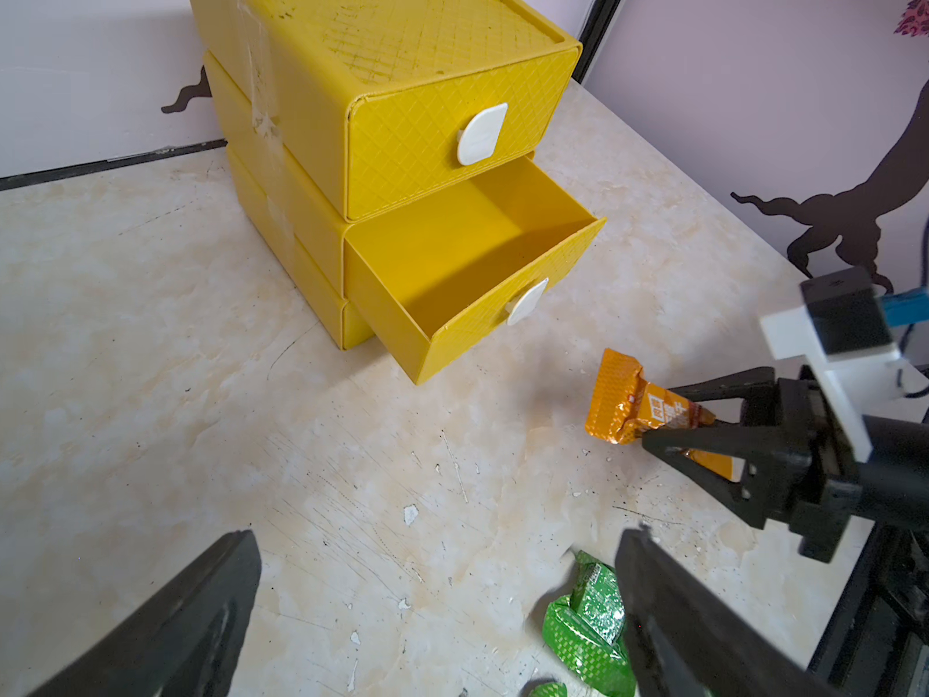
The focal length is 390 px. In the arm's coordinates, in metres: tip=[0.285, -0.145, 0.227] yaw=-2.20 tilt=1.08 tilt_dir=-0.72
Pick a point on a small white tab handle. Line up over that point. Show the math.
Small white tab handle: pixel (479, 134)
Where the gripper would land: (373, 595)
Error right in the image ≈ 0.035 m
Error up in the image ≈ 0.220 m
Image right, in the arm's axes = (cos(yaw), sin(yaw)) = (cos(-2.20), sin(-2.20)) = (-0.589, -0.808)
Image up, in the arm's axes = (-sin(yaw), cos(yaw)) = (0.808, -0.589)
Move = error right · image right + error up · image up = 0.035 · (-0.589, -0.808) + 0.220 · (0.808, -0.589) = (0.157, -0.158) m
Target = tip + move = (0.285, -0.145) + (0.157, -0.158) = (0.442, -0.303) m
Length of the move = √(0.157² + (-0.158)²) = 0.223 m
Lined up before moving (within 0.02 m)? 0.223 ≥ 0.02, so no
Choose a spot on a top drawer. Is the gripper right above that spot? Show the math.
Top drawer: pixel (371, 81)
Where the gripper would land: (373, 595)
Error right in the image ≈ -0.030 m
Error up in the image ≈ 0.191 m
Image right, in the arm's axes = (cos(yaw), sin(yaw)) = (cos(-2.20), sin(-2.20)) = (-0.589, -0.808)
Image up, in the arm's axes = (-sin(yaw), cos(yaw)) = (0.808, -0.589)
Move = error right · image right + error up · image up = -0.030 · (-0.589, -0.808) + 0.191 · (0.808, -0.589) = (0.172, -0.088) m
Target = tip + move = (0.285, -0.145) + (0.172, -0.088) = (0.457, -0.233) m
Length of the move = √(0.172² + (-0.088)²) = 0.193 m
Lined up (within 0.02 m)? 0.193 ≥ 0.02, so no
